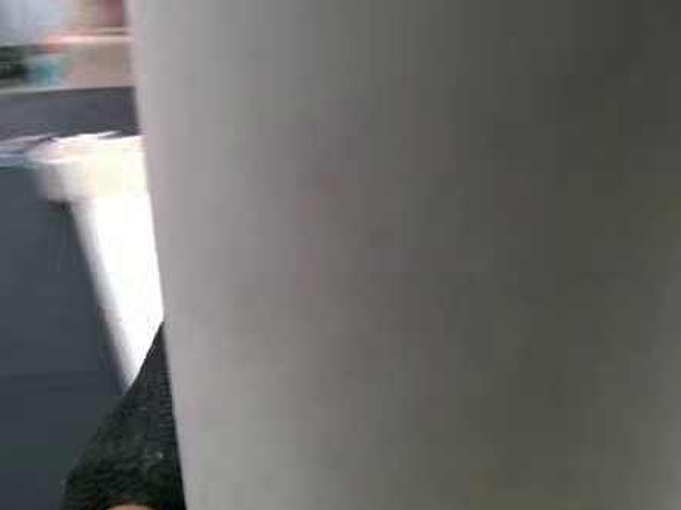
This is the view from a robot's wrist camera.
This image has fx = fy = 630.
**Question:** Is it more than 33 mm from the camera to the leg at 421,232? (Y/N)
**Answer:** Y

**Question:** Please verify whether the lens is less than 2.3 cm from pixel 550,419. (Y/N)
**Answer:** N

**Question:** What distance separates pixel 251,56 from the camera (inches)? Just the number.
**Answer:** 1.8

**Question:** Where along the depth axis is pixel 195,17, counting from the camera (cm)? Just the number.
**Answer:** 4.6

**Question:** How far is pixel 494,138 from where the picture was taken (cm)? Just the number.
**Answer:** 4.3

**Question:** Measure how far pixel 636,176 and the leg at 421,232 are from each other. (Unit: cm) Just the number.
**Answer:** 1.5

